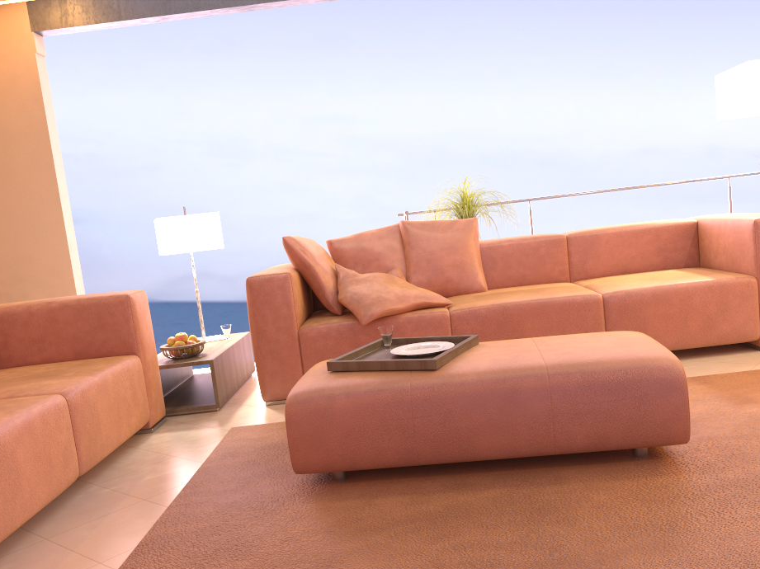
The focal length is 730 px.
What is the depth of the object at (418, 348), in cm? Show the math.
Edge pixels: (390, 350), (453, 346)
True size ≈ 23.5 cm
Size in pixels = √((453 − 390)² + (350 − 346)²) = 63 px
Distance = focal length × true size / size in pixels = 730 × 23.5 / 63 = 272.3 cm
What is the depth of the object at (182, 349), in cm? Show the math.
Edge pixels: (159, 348), (205, 344)
True size ≈ 24.1 cm
Size in pixels = √((205 − 159)² + (348 − 344)²) = 46 px
Distance = focal length × true size / size in pixels = 730 × 24.1 / 46 = 382.5 cm
